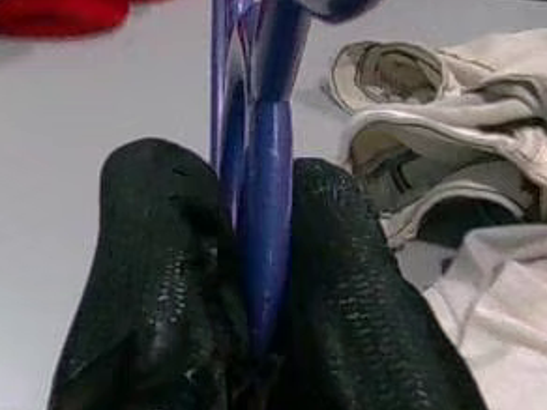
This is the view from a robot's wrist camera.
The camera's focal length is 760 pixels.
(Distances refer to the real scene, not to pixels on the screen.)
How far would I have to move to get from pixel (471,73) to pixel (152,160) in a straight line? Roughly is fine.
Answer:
Approx. 44 centimeters
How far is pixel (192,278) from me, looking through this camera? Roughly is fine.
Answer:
Approx. 7 centimeters
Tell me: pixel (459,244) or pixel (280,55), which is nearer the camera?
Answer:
Pixel (280,55)
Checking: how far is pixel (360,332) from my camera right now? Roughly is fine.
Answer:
Approx. 6 centimeters
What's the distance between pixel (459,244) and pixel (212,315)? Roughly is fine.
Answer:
Approx. 35 centimeters
